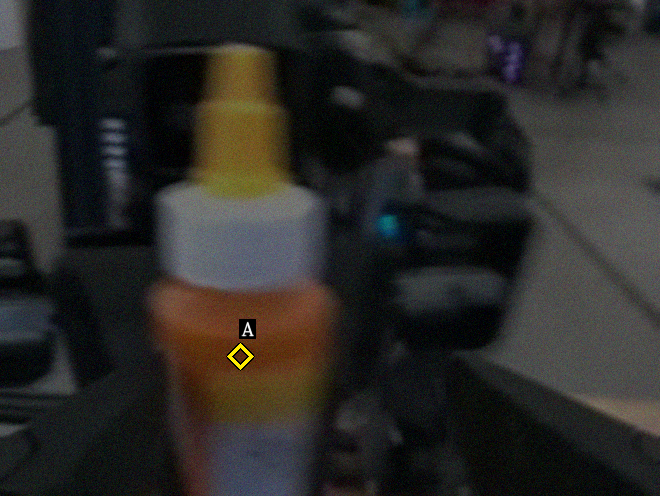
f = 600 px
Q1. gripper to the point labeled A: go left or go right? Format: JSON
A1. {"value": "left"}

